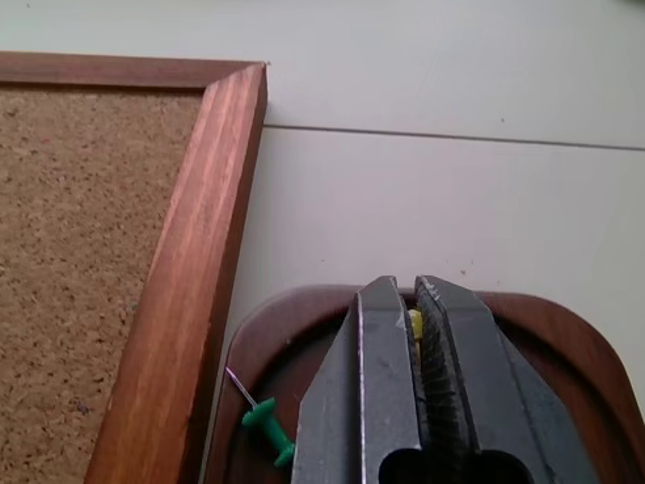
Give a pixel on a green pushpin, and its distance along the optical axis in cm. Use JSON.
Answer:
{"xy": [266, 428], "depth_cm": 9.8}

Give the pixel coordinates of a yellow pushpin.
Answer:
[414,323]

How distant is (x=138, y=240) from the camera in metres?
0.135

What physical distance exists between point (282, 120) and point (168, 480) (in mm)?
132

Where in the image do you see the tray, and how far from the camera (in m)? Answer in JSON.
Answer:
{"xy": [563, 339], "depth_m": 0.117}

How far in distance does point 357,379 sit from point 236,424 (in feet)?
0.139

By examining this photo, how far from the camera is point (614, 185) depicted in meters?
0.176

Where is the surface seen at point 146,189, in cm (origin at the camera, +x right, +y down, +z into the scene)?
(-5.1, -1.5, 14.7)

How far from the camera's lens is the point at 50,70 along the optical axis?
0.181 m

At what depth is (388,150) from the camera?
18.2 cm

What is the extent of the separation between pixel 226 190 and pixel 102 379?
0.060 m

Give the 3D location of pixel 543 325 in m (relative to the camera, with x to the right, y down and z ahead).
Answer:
(0.052, 0.020, 0.119)

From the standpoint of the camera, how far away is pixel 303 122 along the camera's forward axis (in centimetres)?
19.0

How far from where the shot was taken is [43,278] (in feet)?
0.413

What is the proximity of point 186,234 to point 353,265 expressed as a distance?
0.047m

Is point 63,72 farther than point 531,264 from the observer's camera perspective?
Yes

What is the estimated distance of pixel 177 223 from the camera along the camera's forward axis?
136 millimetres

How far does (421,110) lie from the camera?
0.651 feet

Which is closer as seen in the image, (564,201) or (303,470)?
(303,470)

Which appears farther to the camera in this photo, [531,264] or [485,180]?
[485,180]
